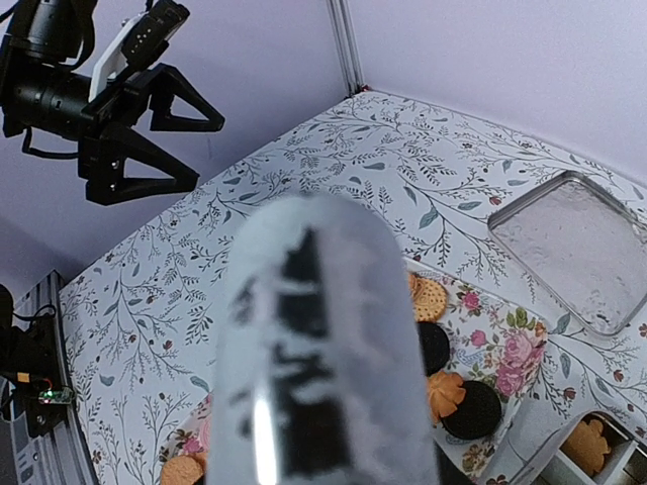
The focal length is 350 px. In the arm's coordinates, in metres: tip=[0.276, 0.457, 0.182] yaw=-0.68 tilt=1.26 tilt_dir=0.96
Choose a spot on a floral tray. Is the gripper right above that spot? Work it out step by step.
Floral tray: pixel (497, 338)
Where the gripper would land: (382, 476)
Offset right in the picture ≈ 0.110 m
Offset up in the picture ≈ 0.096 m
Picture right, in the arm's axes = (cos(yaw), sin(yaw)) = (cos(-0.68), sin(-0.68)) = (0.778, -0.629)
Picture up, in the arm's axes = (-sin(yaw), cos(yaw)) = (0.629, 0.778)
Move = offset right × picture right + offset up × picture up = 0.110 × (0.778, -0.629) + 0.096 × (0.629, 0.778) = (0.146, 0.005) m
Target = tip + move = (0.276, 0.457) + (0.146, 0.005) = (0.422, 0.462) m
Distance to move = √(0.146² + 0.005²) = 0.146 m
Lined up (within 0.02 m)? 0.146 ≥ 0.02, so no
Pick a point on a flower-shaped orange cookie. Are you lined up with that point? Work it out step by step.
Flower-shaped orange cookie: pixel (446, 393)
Where the gripper would land: (382, 476)
Offset right in the picture ≈ 0.053 m
Offset up in the picture ≈ 0.051 m
Picture right, in the arm's axes = (cos(yaw), sin(yaw)) = (cos(-0.68), sin(-0.68)) = (0.778, -0.629)
Picture up, in the arm's axes = (-sin(yaw), cos(yaw)) = (0.629, 0.778)
Move = offset right × picture right + offset up × picture up = 0.053 × (0.778, -0.629) + 0.051 × (0.629, 0.778) = (0.073, 0.006) m
Target = tip + move = (0.276, 0.457) + (0.073, 0.006) = (0.349, 0.463) m
Distance to move = √(0.073² + 0.006²) = 0.073 m
Lined up (within 0.02 m)? 0.073 ≥ 0.02, so no
